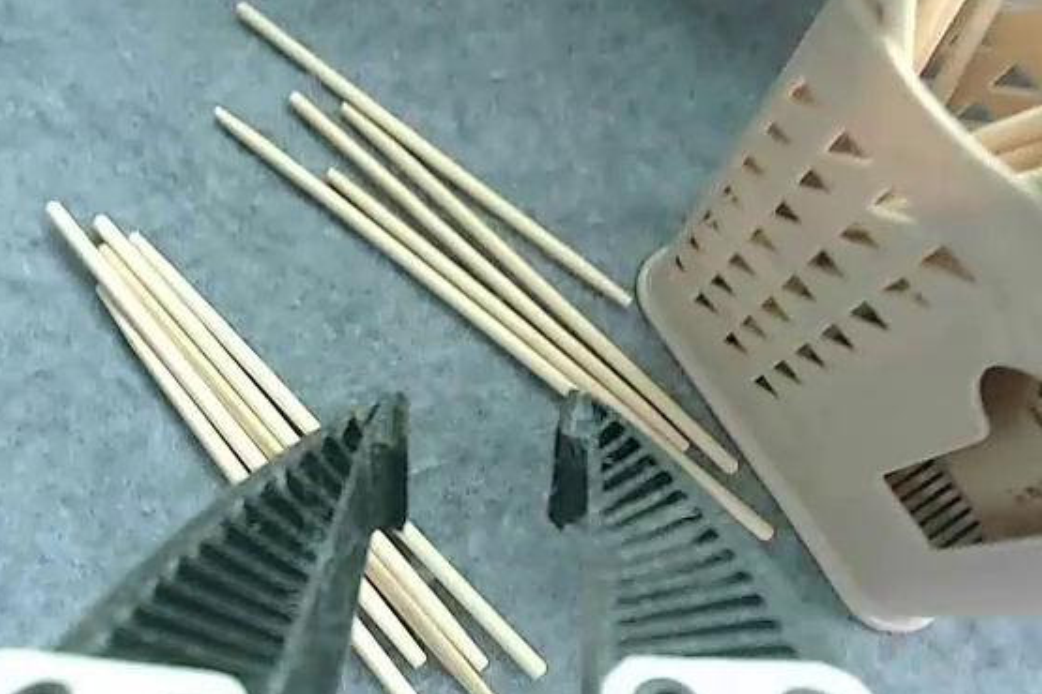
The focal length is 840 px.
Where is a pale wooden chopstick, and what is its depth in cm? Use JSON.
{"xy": [348, 90], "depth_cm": 32.7}
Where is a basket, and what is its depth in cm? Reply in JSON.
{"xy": [843, 297], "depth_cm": 20.4}
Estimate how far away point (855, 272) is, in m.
0.197
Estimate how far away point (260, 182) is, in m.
0.311
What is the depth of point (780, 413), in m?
0.253
